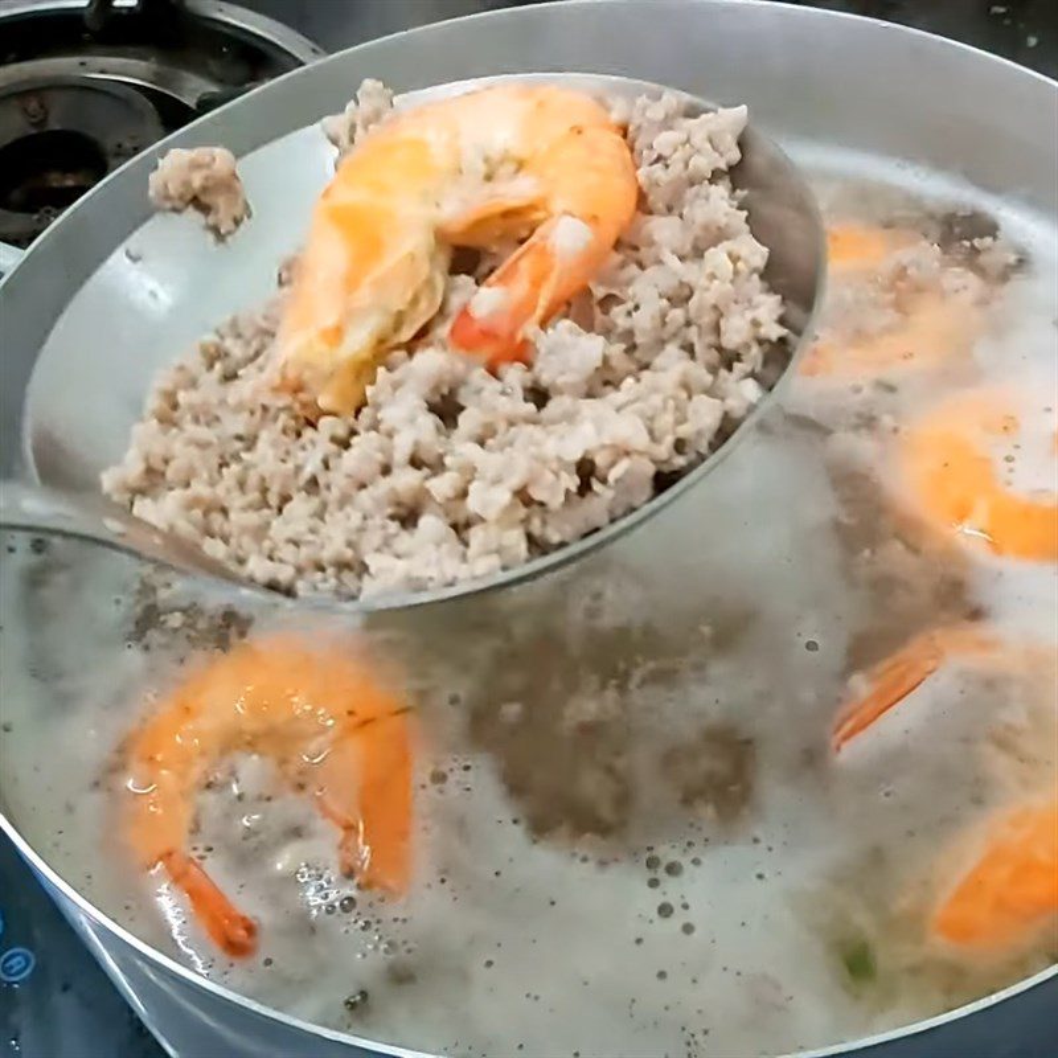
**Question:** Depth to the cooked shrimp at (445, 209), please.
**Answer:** About 393 millimeters

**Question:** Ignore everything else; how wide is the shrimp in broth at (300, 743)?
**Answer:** About 52 millimeters

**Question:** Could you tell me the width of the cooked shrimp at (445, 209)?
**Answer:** About 46 millimeters

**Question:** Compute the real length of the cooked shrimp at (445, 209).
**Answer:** About 70 millimeters

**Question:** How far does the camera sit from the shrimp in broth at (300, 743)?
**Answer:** About 386 millimeters

